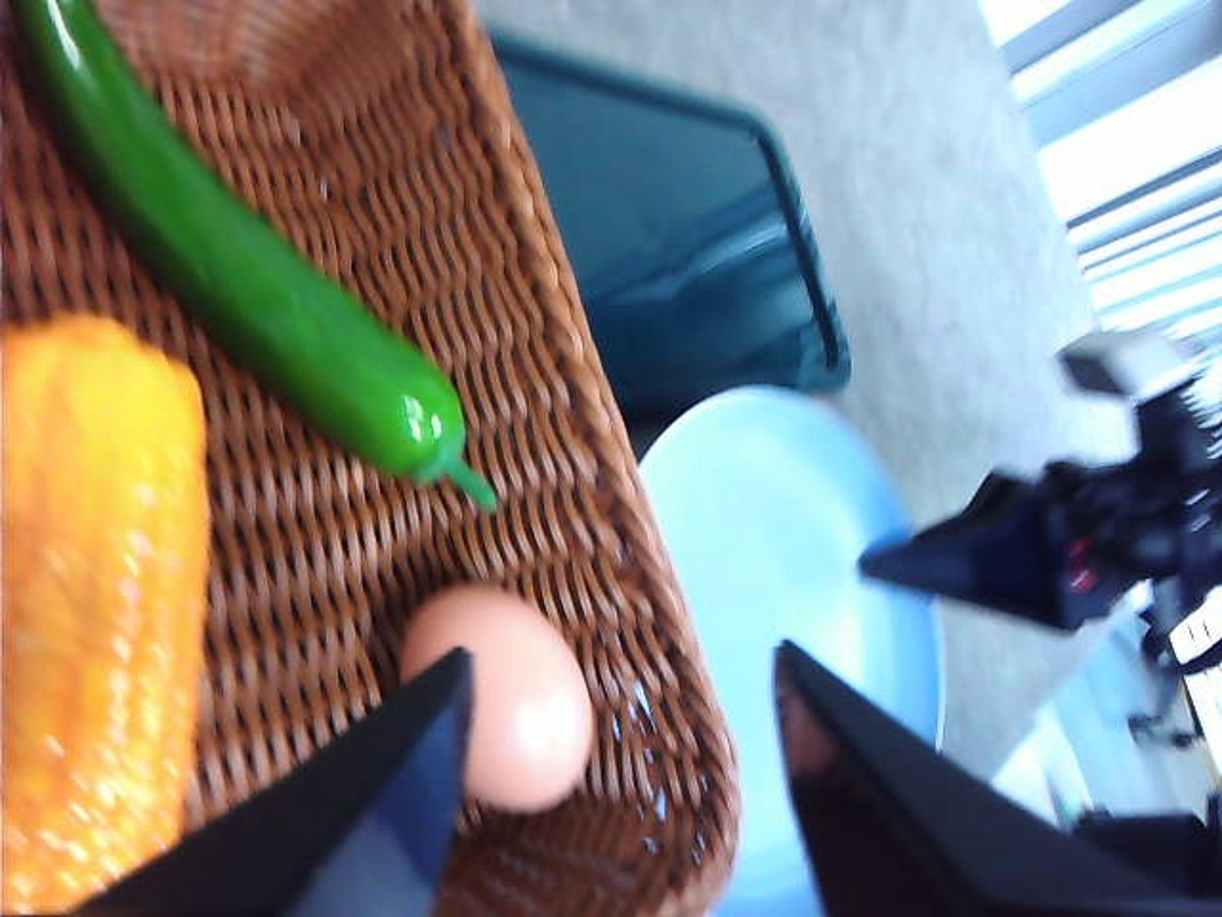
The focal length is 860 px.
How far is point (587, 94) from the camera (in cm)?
38.3
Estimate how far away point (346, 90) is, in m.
0.26
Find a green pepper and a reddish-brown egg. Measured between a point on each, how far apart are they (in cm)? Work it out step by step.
Green pepper: at (251, 287), depth ≈ 21.0 cm
Reddish-brown egg: at (501, 698), depth ≈ 21.1 cm
Gap across the image ≈ 11.6 cm
Depth gap = 21.1 - 21.0 = 0.1 cm
Straight-line distance = √(gap across the image² + depth gap²) = √(11.6² + 0.1²) = 11.6 cm
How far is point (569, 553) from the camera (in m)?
0.25
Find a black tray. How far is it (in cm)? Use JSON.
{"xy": [669, 230], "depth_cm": 39.7}
